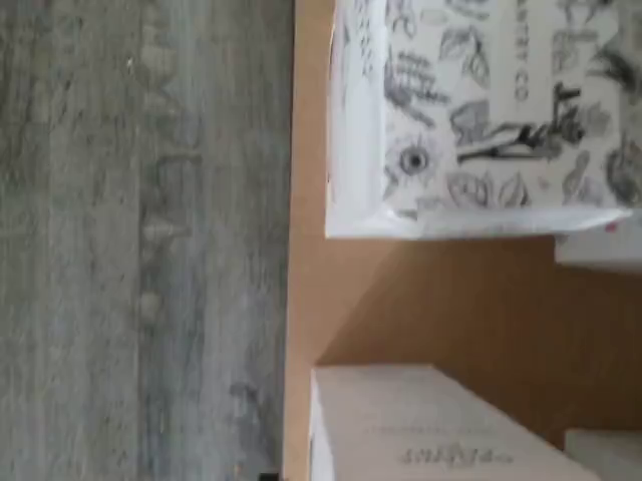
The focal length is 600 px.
(1) Any tan board in view?
Solution: yes
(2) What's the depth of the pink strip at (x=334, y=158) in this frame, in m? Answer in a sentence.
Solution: I don't see any pink strip in this image.
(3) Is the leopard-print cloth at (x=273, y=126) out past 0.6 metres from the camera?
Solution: The camera can't see the leopard-print cloth from here.
